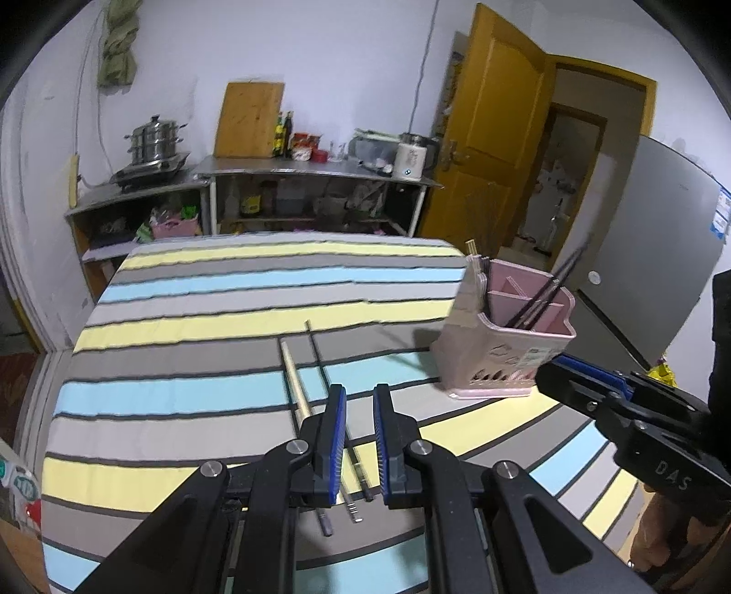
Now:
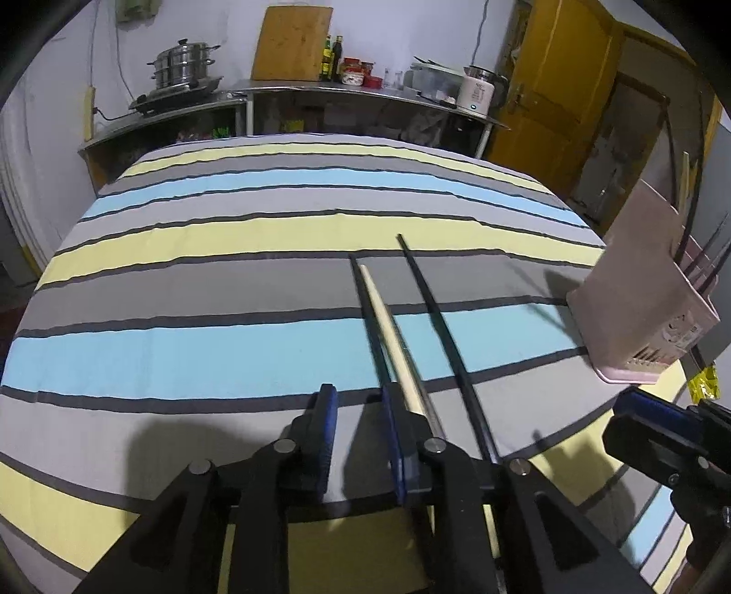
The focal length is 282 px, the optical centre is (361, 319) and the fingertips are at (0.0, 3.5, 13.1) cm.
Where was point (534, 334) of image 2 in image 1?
[388, 373]
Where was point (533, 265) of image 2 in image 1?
[403, 327]
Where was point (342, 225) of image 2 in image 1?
[274, 317]
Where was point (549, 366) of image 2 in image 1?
[397, 391]
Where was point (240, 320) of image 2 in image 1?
[220, 375]
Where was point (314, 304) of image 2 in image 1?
[256, 365]
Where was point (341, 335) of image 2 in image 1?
[269, 381]
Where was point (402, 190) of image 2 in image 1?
[316, 285]
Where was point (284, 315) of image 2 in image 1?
[241, 372]
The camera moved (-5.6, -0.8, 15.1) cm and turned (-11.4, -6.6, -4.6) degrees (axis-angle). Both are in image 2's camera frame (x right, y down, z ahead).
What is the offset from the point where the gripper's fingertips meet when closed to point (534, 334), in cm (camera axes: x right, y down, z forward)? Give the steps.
Same point in image 1: (388, 373)
Lens distortion: too large to triangulate
Depth ~ 17.4 cm
Right of the camera ~ 12.4 cm
Down from the camera ~ 1.1 cm
From the fingertips = (right, down, depth) - fingertips = (12.4, 1.1, 17.4) - (0.0, 3.5, 13.1) = (12.4, -2.4, 4.3) cm
If I closed now, would that point be between the fingertips? no
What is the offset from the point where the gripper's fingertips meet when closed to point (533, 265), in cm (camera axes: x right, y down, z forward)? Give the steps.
Same point in image 1: (403, 327)
Lens distortion: too large to triangulate
Depth ~ 22.8 cm
Right of the camera ~ 16.3 cm
Down from the camera ~ -5.1 cm
From the fingertips = (right, down, depth) - fingertips = (16.3, -5.1, 22.8) - (0.0, 3.5, 13.1) = (16.3, -8.6, 9.7) cm
If I closed now, would that point be between the fingertips? no
